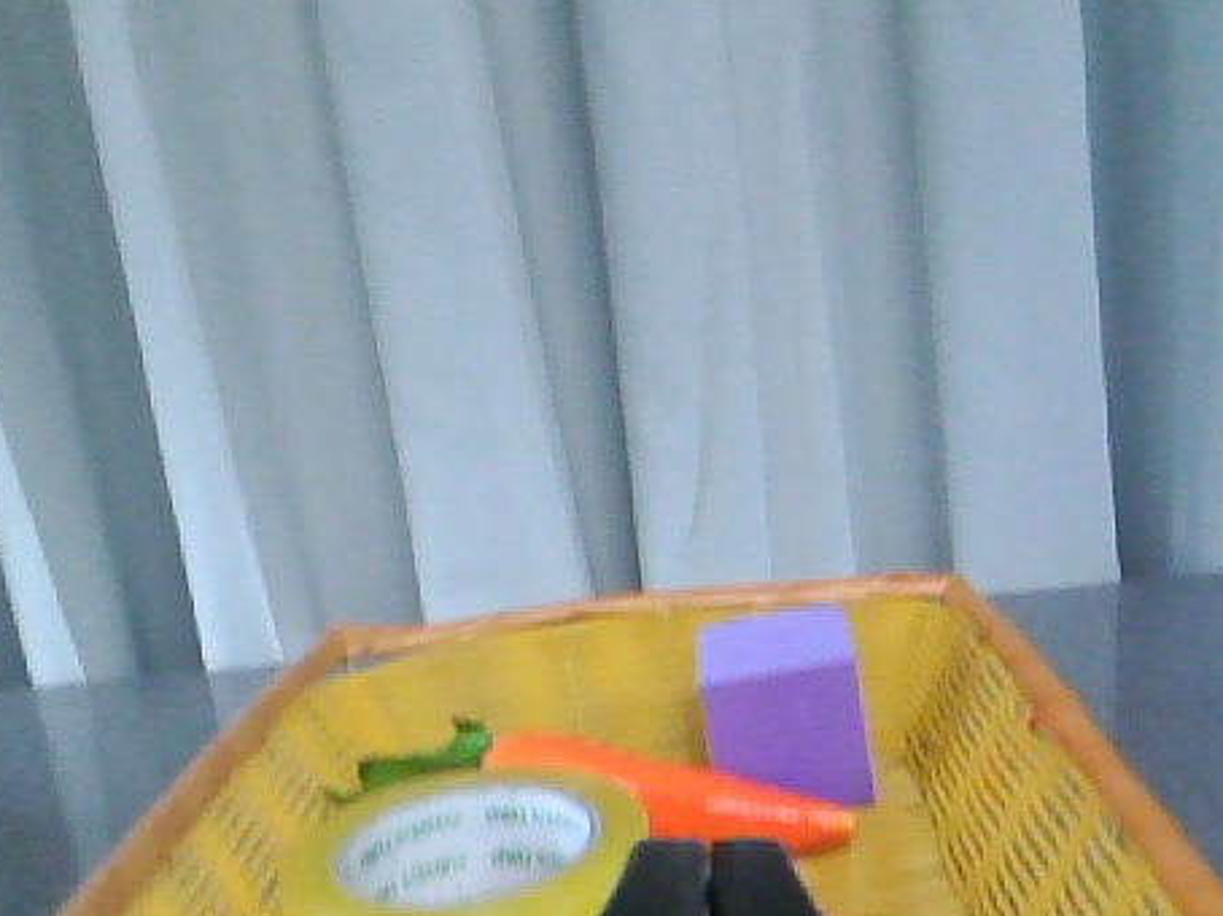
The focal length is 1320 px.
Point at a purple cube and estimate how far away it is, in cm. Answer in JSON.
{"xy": [777, 672], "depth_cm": 48.2}
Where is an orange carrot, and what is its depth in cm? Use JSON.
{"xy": [699, 804], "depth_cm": 47.2}
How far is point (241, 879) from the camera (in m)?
0.41
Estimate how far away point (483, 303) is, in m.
0.71
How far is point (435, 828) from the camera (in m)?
0.43
